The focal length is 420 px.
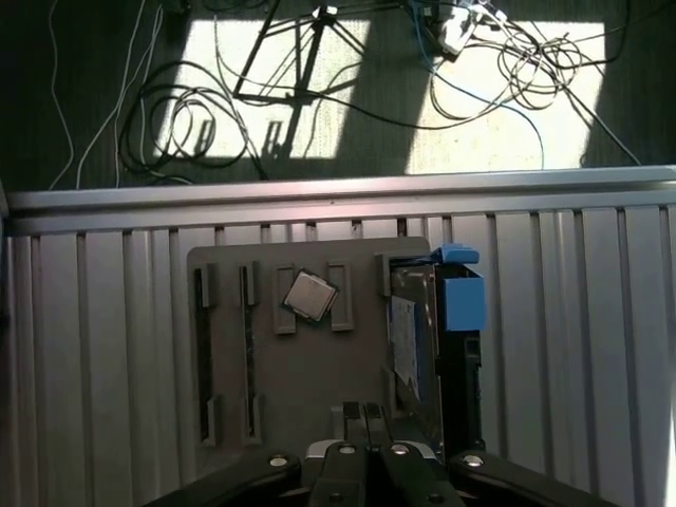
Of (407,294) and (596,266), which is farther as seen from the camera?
(596,266)

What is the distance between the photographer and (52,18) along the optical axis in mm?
1204

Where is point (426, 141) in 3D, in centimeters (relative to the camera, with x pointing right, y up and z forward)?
(25.6, 34.4, 121.4)

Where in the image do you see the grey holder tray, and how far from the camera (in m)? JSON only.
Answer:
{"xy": [318, 392], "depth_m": 0.351}

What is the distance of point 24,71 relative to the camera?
1199 millimetres

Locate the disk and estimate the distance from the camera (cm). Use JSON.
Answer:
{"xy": [423, 338], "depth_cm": 23.4}

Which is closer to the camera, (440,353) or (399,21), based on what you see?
(440,353)

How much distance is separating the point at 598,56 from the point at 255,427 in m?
1.426

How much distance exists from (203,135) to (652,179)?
1.107 m

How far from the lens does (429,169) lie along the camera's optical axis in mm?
1213

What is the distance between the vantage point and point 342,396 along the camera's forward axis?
1.153 feet

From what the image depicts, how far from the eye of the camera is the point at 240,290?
34.7 cm

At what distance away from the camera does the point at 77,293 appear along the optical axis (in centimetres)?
35.7

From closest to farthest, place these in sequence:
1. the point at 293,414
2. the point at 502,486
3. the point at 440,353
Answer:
the point at 502,486 → the point at 440,353 → the point at 293,414

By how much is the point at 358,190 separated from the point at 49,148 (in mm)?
1218

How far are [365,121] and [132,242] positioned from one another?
3.173ft

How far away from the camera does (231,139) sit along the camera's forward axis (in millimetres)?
1204

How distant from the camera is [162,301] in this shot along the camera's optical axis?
0.360 metres

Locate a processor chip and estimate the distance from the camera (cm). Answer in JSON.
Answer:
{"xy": [308, 295], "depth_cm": 34.3}

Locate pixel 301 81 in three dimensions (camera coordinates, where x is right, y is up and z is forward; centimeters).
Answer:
(-10.6, 51.5, 120.9)
